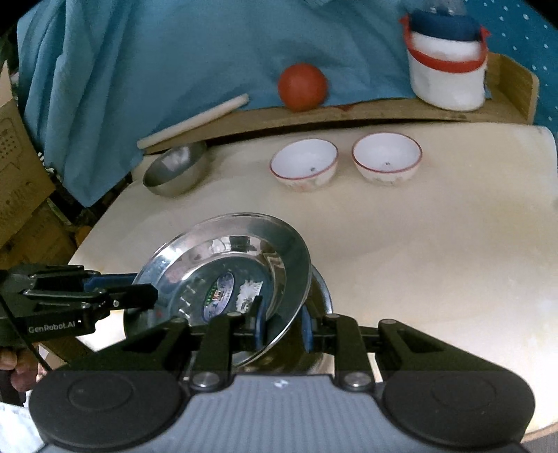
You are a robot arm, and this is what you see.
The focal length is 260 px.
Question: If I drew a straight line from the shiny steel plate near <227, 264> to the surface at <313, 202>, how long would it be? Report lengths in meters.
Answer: 0.158 metres

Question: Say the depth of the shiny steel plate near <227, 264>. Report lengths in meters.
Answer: 0.181 metres

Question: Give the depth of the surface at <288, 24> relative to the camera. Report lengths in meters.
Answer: 0.257 metres

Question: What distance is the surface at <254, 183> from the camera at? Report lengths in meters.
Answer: 0.361 metres

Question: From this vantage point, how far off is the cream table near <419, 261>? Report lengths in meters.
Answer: 0.218 metres

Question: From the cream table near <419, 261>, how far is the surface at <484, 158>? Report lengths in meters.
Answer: 0.186 metres

